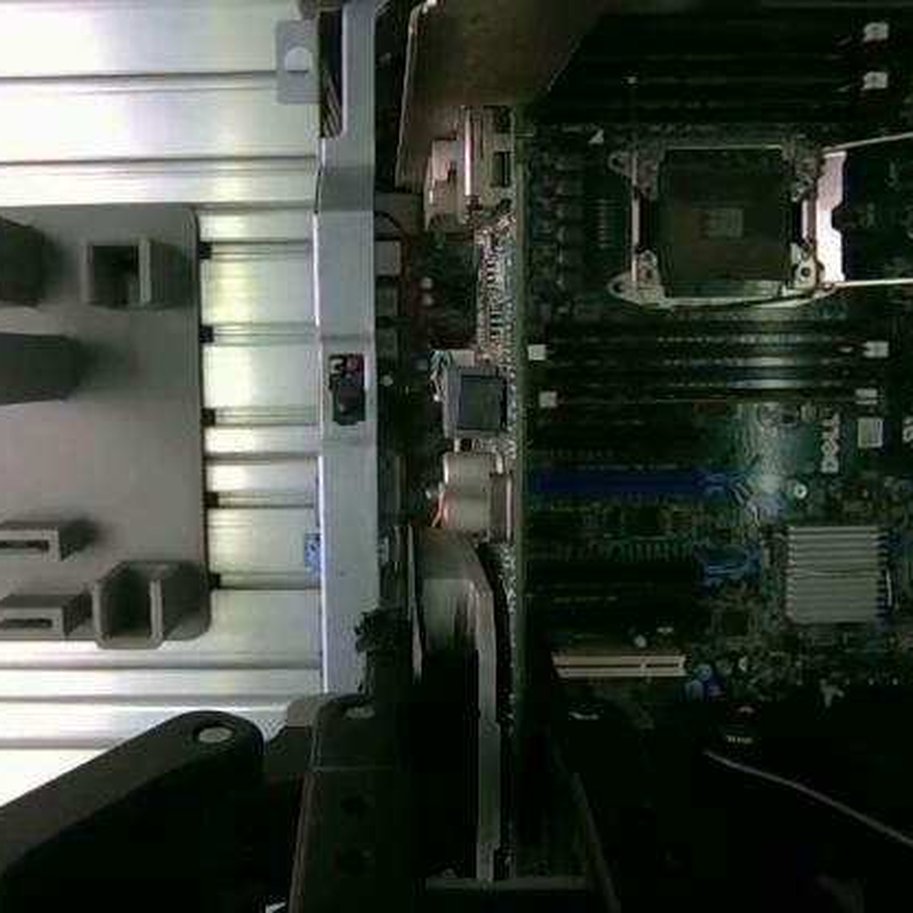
Can I get the width of the small finned heatsink? Roughly is fine. -> 4 centimetres wide.
So how far is the pale metal strip at column 488, row 738 from the small finned heatsink at column 837, row 573? Roughly is fine. -> Estimated: 33 centimetres.
Which object has the greater depth, the pale metal strip or the small finned heatsink? -> The small finned heatsink sits farther back.
